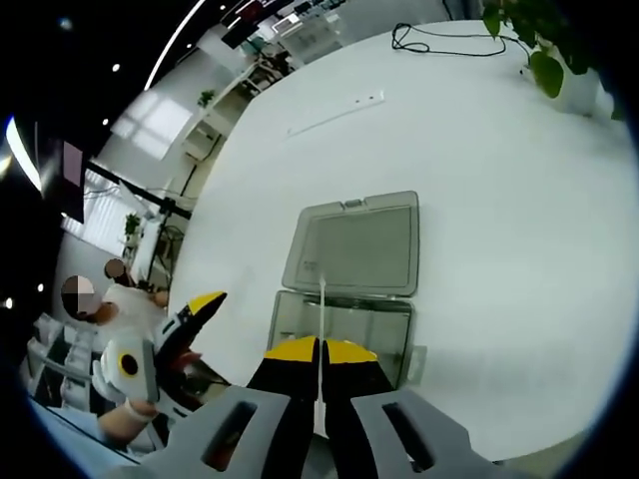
1. Work out whether the spot at pixel column 219, row 124 or the spot at pixel column 199, row 334 is the more distant one. Reply in plain English.
Of the spot at pixel column 219, row 124 and the spot at pixel column 199, row 334, the more distant from the viewpoint is the spot at pixel column 219, row 124.
2. i need the depth for the spot at pixel column 179, row 300
(Unit: cm) Reply in plain English.
The camera's distance to the spot at pixel column 179, row 300 comes out to 54.5 cm.
3. Depth to the spot at pixel column 159, row 183, please. (Unit: cm) Reply in plain English.
Looking through the camera, the spot at pixel column 159, row 183 is about 342.1 cm away.
4. Identify the one closer to the camera: the spot at pixel column 277, row 158 or the spot at pixel column 160, row 115. Reply in plain English.
Between the spot at pixel column 277, row 158 and the spot at pixel column 160, row 115, the one closer to the camera is the spot at pixel column 277, row 158.
5. What's the depth of the spot at pixel column 454, row 90 in this frame in cm? Reply in plain English.
In this image, the depth of the spot at pixel column 454, row 90 is roughly 24.9 cm.
6. How far apart are the spot at pixel column 199, row 334 and the spot at pixel column 179, row 300 in real space, point to point in cm? Reply in plain English.
Straight-line distance, the spot at pixel column 199, row 334 to the spot at pixel column 179, row 300: 20.5 cm.
